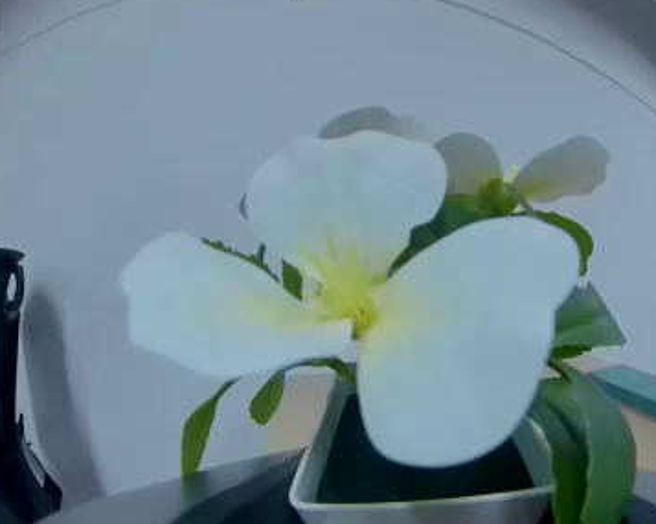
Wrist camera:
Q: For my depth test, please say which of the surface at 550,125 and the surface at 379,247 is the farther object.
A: the surface at 550,125
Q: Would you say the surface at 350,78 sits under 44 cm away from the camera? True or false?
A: false
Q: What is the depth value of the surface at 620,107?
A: approximately 86 cm
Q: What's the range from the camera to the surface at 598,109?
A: approximately 85 cm
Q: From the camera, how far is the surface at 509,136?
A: approximately 82 cm
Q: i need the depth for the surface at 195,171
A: approximately 80 cm
